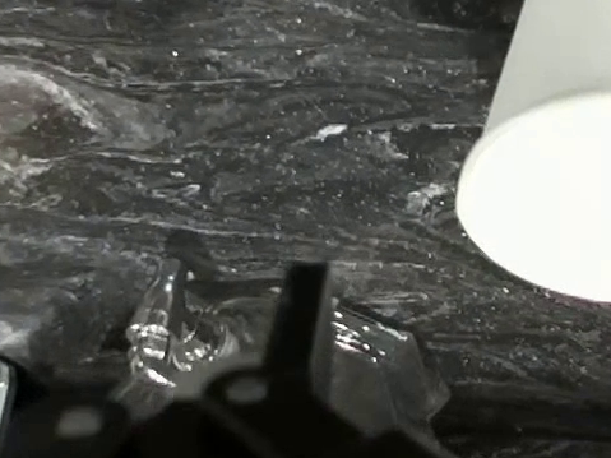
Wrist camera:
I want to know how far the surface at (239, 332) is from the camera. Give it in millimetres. About 531 mm from the camera.
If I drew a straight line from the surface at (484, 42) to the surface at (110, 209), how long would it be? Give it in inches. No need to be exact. Looks like 10 in.
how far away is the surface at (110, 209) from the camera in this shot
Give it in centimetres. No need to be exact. 52 cm, roughly.
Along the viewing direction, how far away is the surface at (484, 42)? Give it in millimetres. 355 mm from the camera.
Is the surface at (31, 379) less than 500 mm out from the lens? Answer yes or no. no
